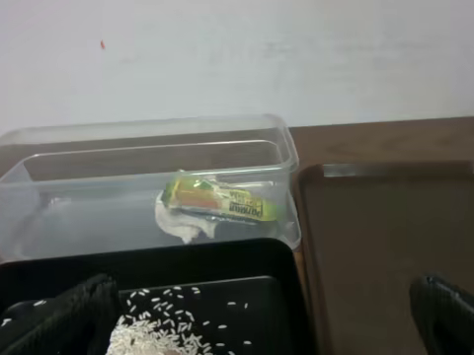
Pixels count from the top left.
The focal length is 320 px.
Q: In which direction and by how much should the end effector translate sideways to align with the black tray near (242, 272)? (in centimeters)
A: Left by 2.0 cm
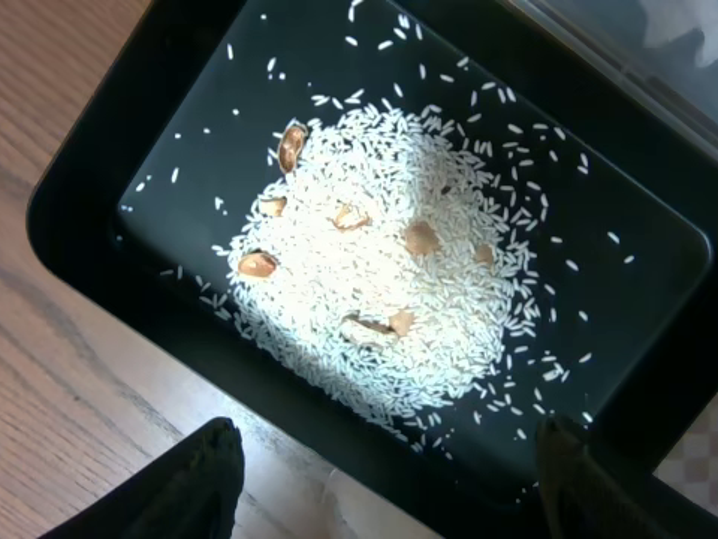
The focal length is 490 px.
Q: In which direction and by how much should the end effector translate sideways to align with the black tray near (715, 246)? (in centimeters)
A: Right by 15.6 cm
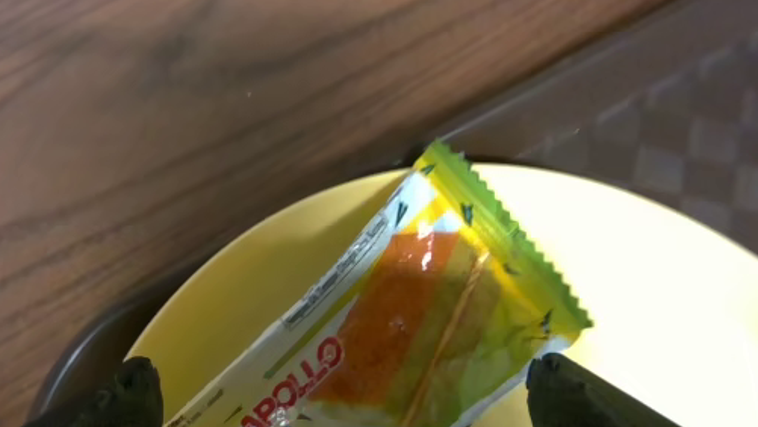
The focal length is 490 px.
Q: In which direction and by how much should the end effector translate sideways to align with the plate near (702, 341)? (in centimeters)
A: Right by 8.6 cm
